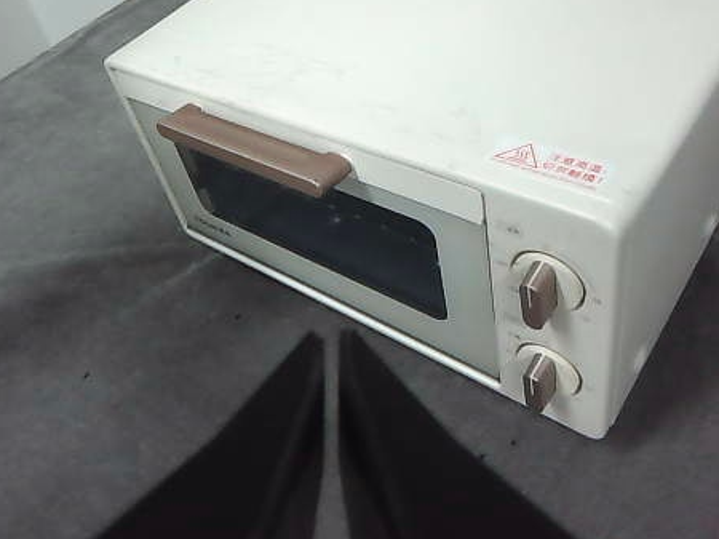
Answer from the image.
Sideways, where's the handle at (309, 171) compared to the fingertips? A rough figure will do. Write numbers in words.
ten millimetres to the left
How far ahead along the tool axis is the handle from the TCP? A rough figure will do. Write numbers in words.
two hundred fifty-seven millimetres
